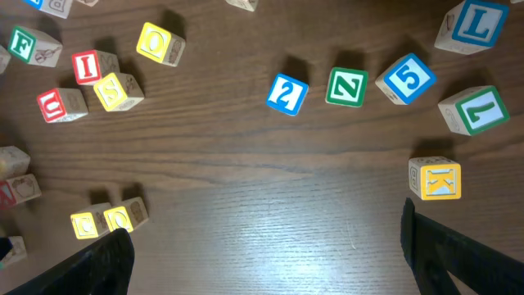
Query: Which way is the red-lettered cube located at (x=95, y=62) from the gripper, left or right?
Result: Left.
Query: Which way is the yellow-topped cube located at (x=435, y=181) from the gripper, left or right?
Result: Right.
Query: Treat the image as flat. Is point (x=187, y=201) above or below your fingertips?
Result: Above.
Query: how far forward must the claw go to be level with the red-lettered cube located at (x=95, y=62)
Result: Roughly 20.1 centimetres.
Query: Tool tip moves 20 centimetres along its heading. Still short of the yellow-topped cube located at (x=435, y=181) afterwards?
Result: No.
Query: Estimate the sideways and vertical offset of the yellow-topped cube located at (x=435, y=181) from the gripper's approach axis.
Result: Right 14.7 centimetres, then down 4.7 centimetres.
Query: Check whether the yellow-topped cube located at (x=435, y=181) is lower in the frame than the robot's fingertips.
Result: No.
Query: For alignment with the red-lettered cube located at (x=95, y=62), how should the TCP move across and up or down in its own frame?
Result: Left 16.5 centimetres, then up 3.8 centimetres.
